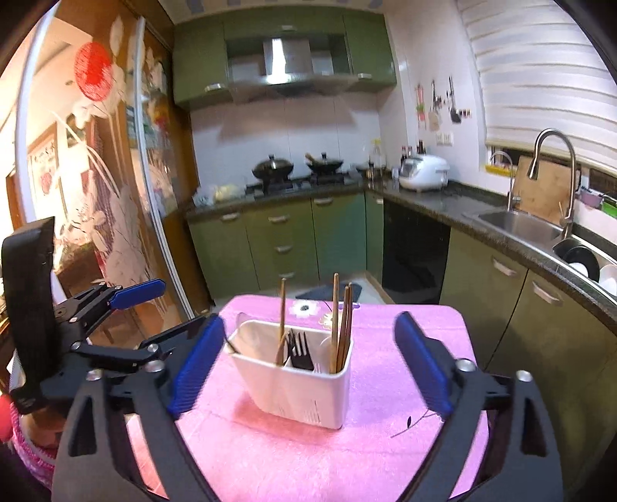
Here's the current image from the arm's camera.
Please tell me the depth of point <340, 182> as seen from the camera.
It's about 5.7 feet away.
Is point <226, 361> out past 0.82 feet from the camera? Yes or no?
Yes
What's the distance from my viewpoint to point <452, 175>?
Looks like 4.4 feet.
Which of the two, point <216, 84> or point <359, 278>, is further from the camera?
Point <359, 278> is further away.
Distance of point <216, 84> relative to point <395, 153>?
approx 5.1 feet
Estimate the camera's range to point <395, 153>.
Estimated at 6.1 feet.
